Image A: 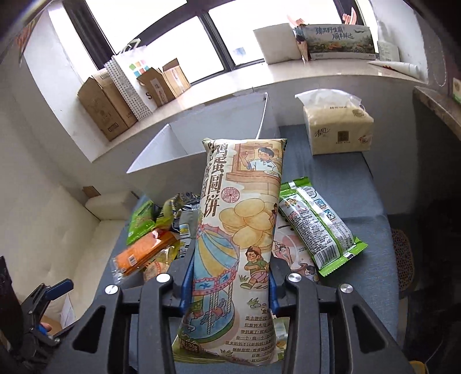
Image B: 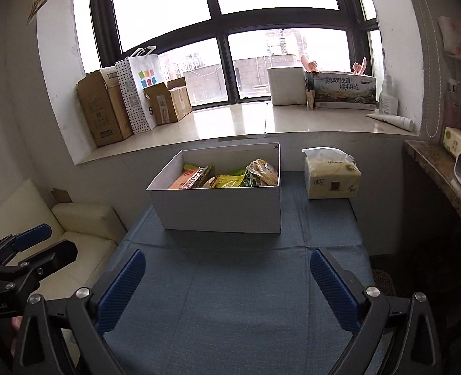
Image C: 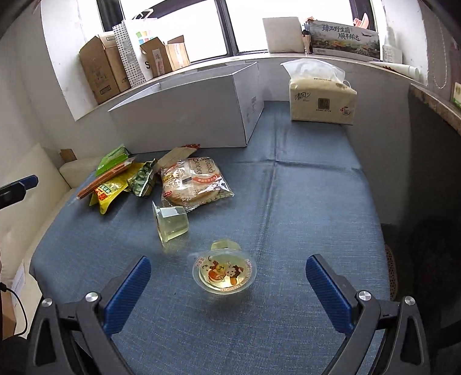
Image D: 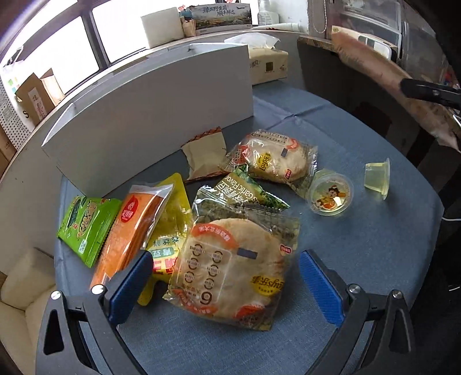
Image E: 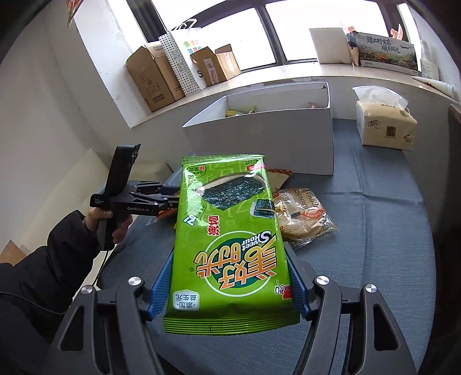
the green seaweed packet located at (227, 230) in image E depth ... 4.2 inches
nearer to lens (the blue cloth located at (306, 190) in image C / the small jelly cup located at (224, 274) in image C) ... the small jelly cup
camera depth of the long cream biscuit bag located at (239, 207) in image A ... 3.9 inches
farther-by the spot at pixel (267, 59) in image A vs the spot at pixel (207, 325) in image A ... 19.0 inches
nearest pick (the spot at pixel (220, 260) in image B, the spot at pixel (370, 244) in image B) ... the spot at pixel (220, 260) in image B
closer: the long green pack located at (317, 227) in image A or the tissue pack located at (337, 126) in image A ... the long green pack
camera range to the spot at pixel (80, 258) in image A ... 35.3 inches
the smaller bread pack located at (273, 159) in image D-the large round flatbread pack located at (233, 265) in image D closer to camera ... the large round flatbread pack
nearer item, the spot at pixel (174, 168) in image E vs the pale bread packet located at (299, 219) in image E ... the pale bread packet located at (299, 219) in image E
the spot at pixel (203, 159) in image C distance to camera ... 10.0 inches
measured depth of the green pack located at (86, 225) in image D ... 5.9 inches
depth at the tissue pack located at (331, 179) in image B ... 16.7 inches
